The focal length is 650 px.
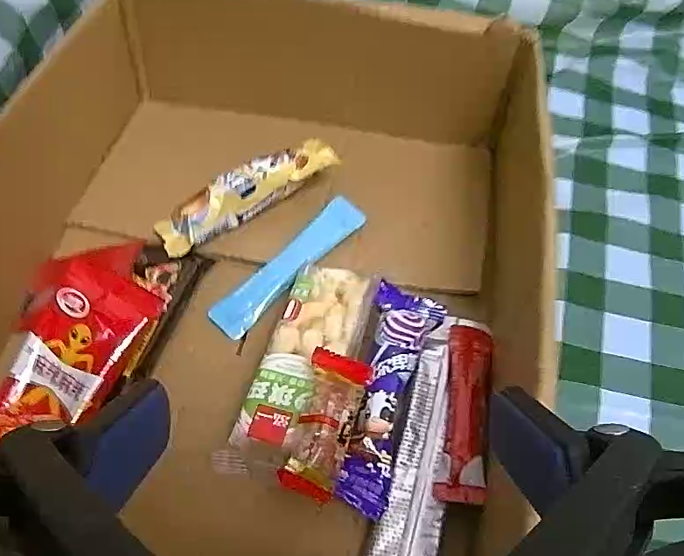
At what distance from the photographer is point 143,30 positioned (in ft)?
1.393

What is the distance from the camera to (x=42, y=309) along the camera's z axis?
0.323 metres

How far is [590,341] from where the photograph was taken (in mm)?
385

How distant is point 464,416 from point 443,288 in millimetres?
92

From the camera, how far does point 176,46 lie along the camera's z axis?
433 mm

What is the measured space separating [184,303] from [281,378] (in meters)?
0.086

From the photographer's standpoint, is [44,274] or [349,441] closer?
[349,441]

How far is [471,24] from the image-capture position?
0.384 m

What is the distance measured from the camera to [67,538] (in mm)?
64

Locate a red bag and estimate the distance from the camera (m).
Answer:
(80,346), 0.307 m

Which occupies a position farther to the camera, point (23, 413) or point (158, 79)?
point (158, 79)

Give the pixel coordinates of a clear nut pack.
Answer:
(312,346)

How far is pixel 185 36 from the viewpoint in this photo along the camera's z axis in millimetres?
426

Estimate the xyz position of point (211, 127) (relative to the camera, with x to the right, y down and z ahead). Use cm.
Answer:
(-9.4, -10.8, 45.7)

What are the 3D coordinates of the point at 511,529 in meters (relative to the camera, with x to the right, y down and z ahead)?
(0.060, 0.089, 0.214)

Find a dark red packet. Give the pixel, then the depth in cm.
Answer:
(468, 413), 30.6 cm

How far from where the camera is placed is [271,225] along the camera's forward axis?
40.2 cm

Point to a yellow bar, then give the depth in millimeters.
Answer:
(247, 198), 386 millimeters

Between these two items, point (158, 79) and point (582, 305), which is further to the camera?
point (158, 79)

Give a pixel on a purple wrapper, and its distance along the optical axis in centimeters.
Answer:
(391, 381), 30.5 centimeters

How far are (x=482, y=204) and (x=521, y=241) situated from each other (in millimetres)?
107

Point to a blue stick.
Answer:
(290, 263)

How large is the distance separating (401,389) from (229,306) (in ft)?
0.379
